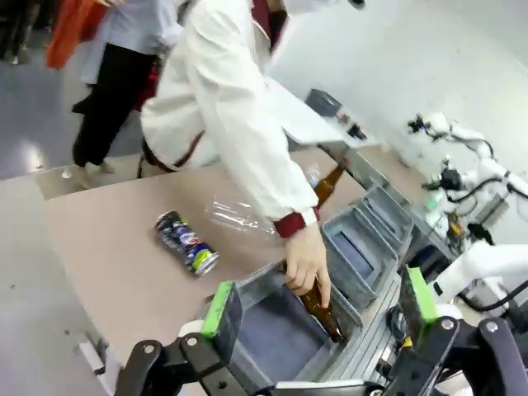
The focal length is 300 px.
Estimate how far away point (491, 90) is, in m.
2.051
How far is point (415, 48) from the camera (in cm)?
229.9
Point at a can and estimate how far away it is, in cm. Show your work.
Position in the image: (178, 237)
Endpoints: (175, 253), (195, 233)
Size in pixels = sqrt((195 - 175)^2 + (253 - 233)^2) = 28 px
True size ≈ 5.2 cm
Distance = focal length * true size / size in pixels = 300 * 5.2 / 28 = 55.7 cm
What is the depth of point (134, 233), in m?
0.539
